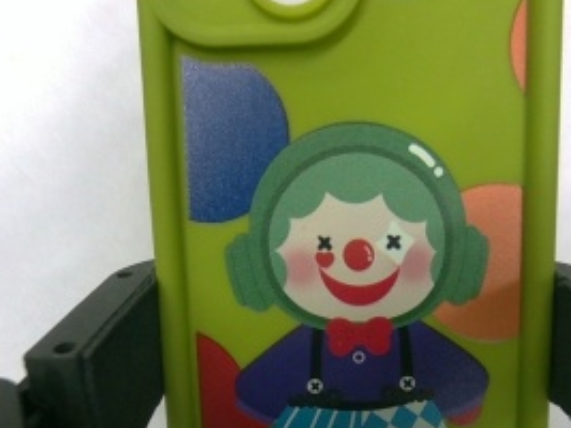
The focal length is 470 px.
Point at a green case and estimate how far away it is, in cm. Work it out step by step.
Location: (351, 116)
Edges: (157, 252), (552, 252)
Size in pixels = 552 - 157 = 395 px
Actual size ≈ 6.8 cm
Depth = focal length · actual size / size in pixels = 470 · 6.8 / 395 = 8.1 cm
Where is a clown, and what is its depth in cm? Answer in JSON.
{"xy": [360, 249], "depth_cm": 7.9}
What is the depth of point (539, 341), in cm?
8.1
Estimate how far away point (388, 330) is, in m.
0.081
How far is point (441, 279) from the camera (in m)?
0.080
